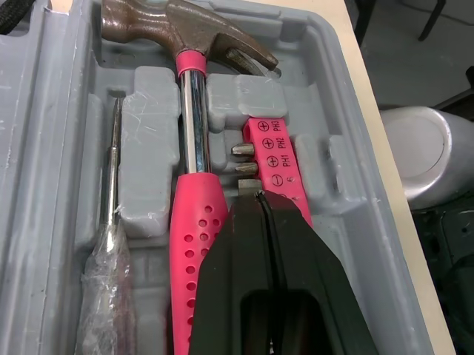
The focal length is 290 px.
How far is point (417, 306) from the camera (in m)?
0.09
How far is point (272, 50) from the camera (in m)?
0.14
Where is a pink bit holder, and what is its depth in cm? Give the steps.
Pixel: (274, 155)
Endpoints: (259, 178), (298, 166)
Size in the image = sqrt((298 - 259)^2 + (178 - 166)^2) = 41 px
True size: about 1.5 cm
Depth = focal length * true size / size in the image = 290 * 1.5 / 41 = 10.6 cm
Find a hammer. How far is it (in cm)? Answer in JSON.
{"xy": [195, 171], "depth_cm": 9.6}
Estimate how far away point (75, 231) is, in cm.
8.5
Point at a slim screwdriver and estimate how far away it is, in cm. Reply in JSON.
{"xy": [111, 193], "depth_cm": 9.0}
